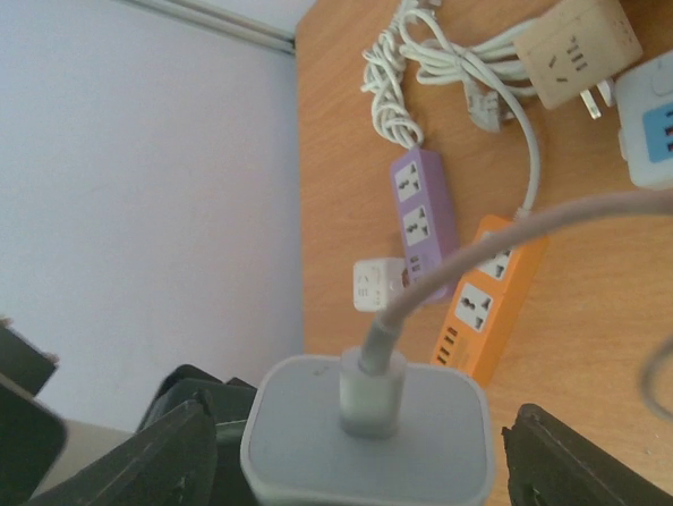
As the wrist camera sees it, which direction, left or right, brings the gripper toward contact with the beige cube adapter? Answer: right
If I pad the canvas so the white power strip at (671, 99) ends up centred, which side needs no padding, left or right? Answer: left
